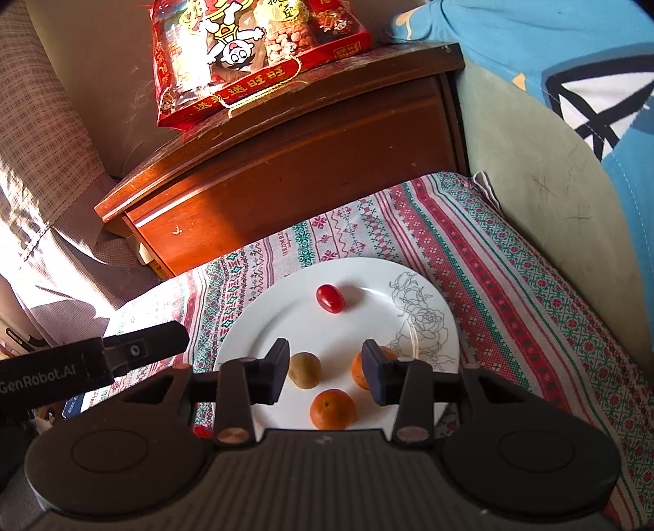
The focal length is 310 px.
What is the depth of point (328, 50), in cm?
38.7
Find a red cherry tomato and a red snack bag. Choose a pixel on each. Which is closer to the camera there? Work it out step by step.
Red cherry tomato: pixel (330, 299), depth ≈ 25.9 cm
Red snack bag: pixel (254, 56), depth ≈ 38.9 cm
Depths: 25.9 < 38.9
Closer to the camera: red cherry tomato
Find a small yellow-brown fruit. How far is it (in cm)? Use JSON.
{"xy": [304, 371], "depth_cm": 21.0}
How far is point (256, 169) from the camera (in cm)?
33.0
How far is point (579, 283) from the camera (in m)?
0.177
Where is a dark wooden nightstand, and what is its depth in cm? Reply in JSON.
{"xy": [294, 163], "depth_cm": 32.9}
